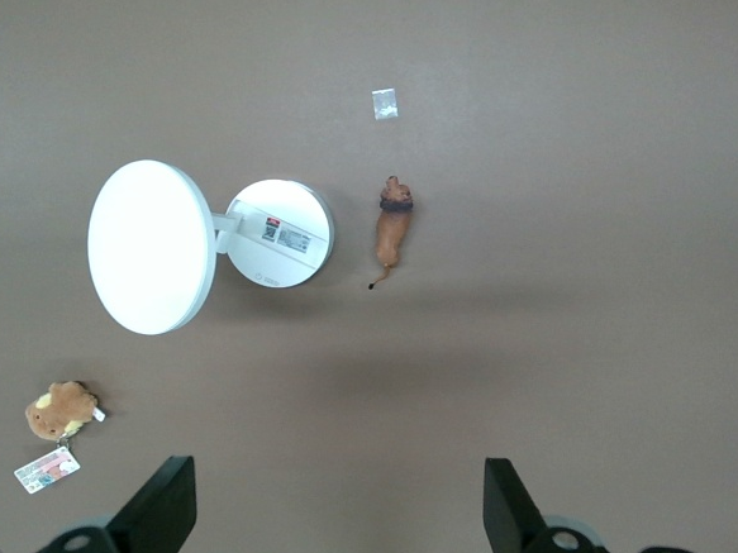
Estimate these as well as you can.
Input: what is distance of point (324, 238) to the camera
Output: 52.7 cm from the camera.
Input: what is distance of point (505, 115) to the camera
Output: 52.0 cm from the camera.
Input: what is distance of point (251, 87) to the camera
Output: 53.6 cm from the camera.
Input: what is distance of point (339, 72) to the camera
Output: 52.6 cm from the camera.
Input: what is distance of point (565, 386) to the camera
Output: 56.6 cm from the camera.
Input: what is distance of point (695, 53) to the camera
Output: 49.5 cm from the camera.
